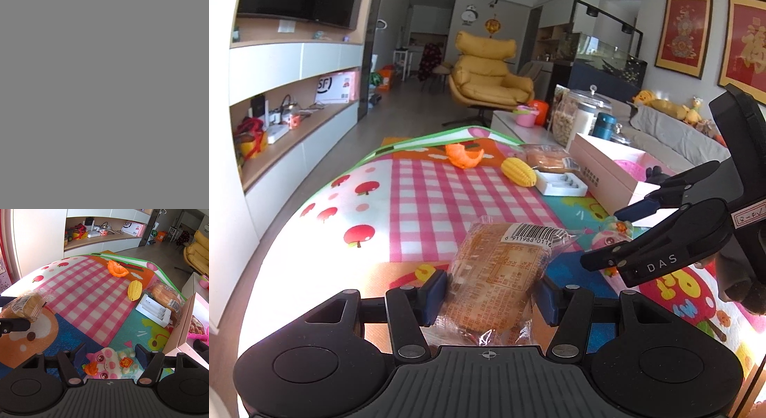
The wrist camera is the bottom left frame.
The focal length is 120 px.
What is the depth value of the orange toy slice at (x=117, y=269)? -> approximately 294 millimeters
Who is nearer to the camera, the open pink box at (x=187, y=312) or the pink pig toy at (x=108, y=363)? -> the pink pig toy
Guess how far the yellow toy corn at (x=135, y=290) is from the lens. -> approximately 246 millimeters
